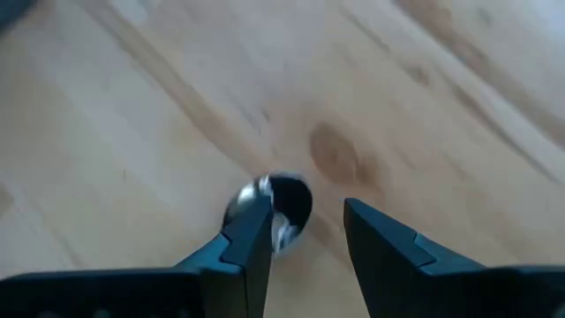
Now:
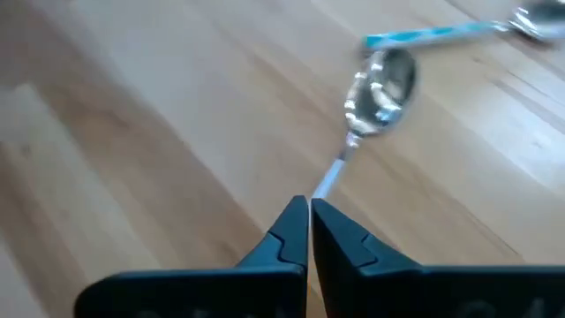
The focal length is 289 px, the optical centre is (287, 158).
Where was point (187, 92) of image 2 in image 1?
out of view
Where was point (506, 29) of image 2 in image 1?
out of view
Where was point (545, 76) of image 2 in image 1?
out of view
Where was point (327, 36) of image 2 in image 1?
out of view
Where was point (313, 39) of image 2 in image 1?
out of view
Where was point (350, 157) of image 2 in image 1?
out of view
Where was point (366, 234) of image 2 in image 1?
on the gripper
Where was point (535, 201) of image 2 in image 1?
out of view
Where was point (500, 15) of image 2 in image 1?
out of view
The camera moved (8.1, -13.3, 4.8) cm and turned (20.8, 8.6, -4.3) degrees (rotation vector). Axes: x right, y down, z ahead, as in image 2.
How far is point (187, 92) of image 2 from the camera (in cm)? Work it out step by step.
Same point in image 1: out of view, so can't triangulate
Depth ≈ 17.0 cm
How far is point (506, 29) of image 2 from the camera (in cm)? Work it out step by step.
Same point in image 1: out of view, so can't triangulate
Depth ≈ 21.3 cm
